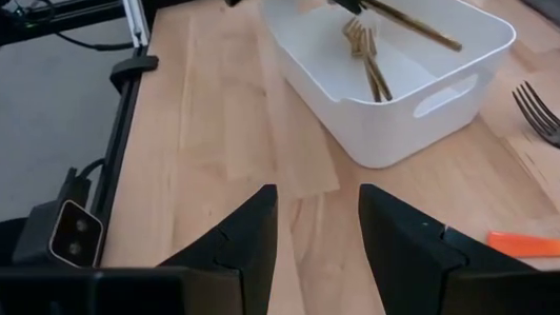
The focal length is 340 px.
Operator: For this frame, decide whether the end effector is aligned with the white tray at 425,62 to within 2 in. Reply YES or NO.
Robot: NO.
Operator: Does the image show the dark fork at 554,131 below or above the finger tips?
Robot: Above.
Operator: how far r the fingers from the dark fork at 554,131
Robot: 10.3 in.
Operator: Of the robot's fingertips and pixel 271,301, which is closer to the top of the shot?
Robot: The robot's fingertips.
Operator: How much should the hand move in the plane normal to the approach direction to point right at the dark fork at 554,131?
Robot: Right by 8.0 in and down by 1.4 in.
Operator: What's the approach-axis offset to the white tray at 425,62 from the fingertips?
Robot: 10.0 in.
